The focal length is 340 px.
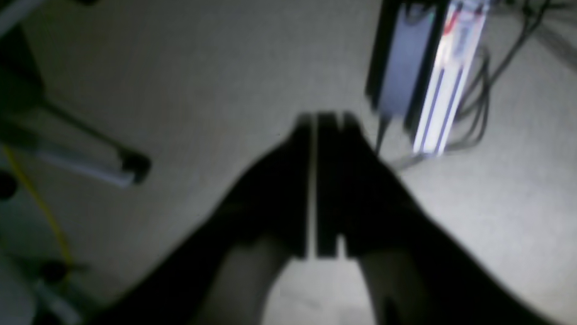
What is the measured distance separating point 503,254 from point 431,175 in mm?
361

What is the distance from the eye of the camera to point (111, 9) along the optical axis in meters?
0.741

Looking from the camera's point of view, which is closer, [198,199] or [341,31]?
[341,31]

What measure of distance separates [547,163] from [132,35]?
0.938 m

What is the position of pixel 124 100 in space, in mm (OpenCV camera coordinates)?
(-392, -149, 874)

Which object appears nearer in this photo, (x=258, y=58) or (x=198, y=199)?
(x=258, y=58)

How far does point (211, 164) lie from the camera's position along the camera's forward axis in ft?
3.078

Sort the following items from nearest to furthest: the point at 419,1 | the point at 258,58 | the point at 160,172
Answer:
the point at 419,1, the point at 258,58, the point at 160,172

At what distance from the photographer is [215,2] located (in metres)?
0.679

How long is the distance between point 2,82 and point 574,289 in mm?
1659

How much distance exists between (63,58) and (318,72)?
59.0 cm

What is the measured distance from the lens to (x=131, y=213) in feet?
3.791

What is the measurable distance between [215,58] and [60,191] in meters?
0.771

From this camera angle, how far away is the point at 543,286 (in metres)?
0.942

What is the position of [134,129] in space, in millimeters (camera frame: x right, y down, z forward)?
(-390, -84, 926)

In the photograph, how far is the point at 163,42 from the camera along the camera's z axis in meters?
0.757

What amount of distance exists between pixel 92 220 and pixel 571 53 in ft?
4.582

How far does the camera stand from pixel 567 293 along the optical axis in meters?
0.942

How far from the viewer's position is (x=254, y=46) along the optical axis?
71.0 cm

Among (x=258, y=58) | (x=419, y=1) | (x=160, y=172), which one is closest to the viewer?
(x=419, y=1)

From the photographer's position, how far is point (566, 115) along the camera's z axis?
0.623 m

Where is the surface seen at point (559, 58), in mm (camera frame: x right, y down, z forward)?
(494, -191, 569)
